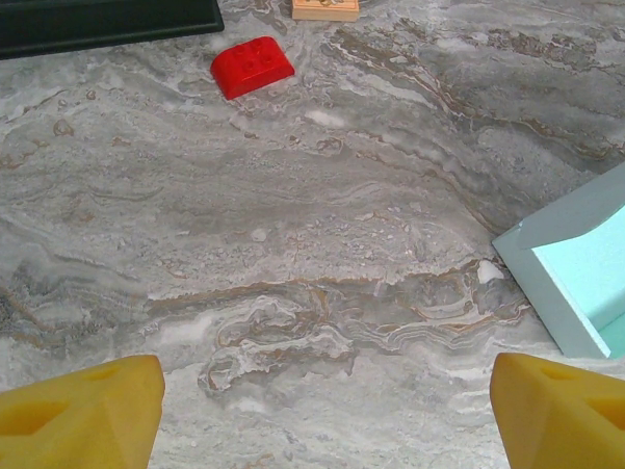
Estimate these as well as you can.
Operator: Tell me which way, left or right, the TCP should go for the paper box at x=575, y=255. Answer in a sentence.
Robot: Relative to the gripper, the paper box at x=575, y=255 is on the right.
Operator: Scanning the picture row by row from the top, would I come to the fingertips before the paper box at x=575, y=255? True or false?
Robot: False.
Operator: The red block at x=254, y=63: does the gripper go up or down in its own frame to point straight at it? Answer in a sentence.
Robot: In the gripper's own frame, the vertical direction toward the red block at x=254, y=63 is up.
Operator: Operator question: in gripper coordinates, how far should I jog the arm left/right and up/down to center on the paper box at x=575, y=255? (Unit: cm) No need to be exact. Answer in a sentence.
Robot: Aligning the claw with the paper box at x=575, y=255 in the end effector's frame takes 21 cm right and 9 cm down.
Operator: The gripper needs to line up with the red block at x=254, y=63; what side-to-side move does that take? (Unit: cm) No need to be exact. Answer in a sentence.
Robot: The side offset from the fingertips to the red block at x=254, y=63 works out to 6 cm left.
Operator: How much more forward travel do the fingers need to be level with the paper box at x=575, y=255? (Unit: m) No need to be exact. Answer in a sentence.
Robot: In the pointing direction, the distance still to close between the jaws and the paper box at x=575, y=255 is 0.22 m.
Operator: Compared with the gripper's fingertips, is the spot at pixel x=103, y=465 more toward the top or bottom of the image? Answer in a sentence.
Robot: The spot at pixel x=103, y=465 is closer to the bottom edge than the gripper's fingertips.
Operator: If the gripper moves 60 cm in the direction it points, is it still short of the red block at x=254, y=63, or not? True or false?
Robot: false
